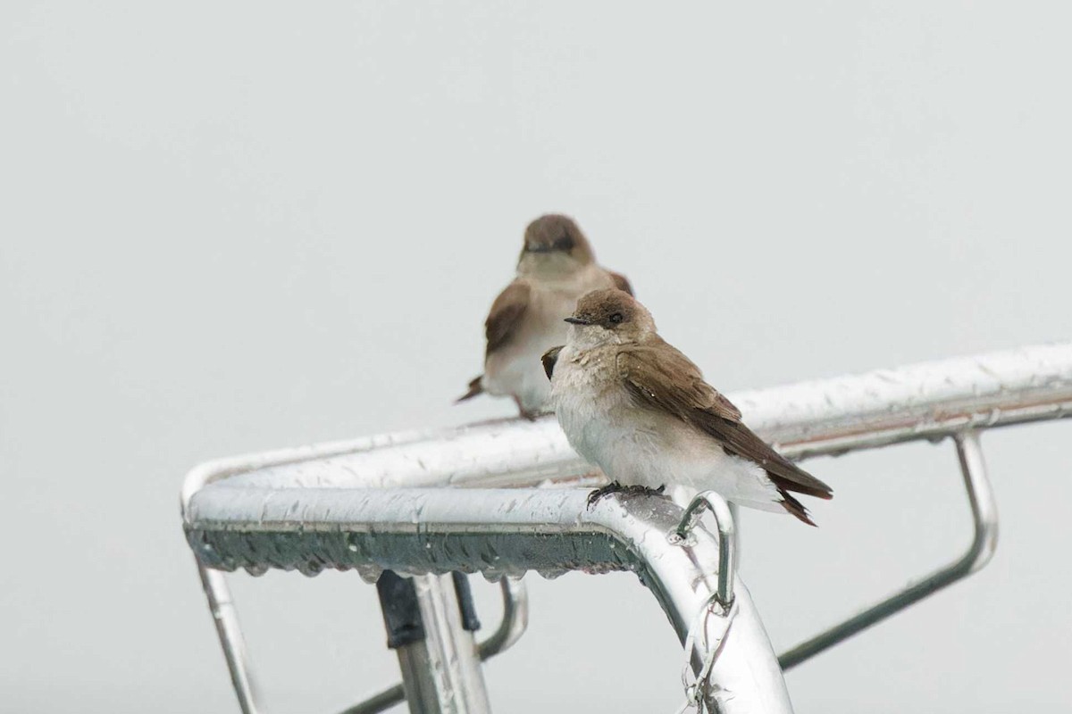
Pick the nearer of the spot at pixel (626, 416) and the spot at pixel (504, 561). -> Looking at the spot at pixel (626, 416) and the spot at pixel (504, 561), the camera sits closer to the spot at pixel (504, 561).
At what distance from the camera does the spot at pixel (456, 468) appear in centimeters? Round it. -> The spot at pixel (456, 468) lies at roughly 105 cm from the camera.
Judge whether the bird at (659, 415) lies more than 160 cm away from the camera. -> no
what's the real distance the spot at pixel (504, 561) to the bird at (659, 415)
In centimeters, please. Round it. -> The straight-line distance between the spot at pixel (504, 561) and the bird at (659, 415) is 24 cm.
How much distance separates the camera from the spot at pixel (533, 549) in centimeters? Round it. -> Measured from the camera, the spot at pixel (533, 549) is 82 cm away.
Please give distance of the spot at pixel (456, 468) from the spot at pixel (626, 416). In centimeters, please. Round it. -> The spot at pixel (456, 468) and the spot at pixel (626, 416) are 7 cm apart.
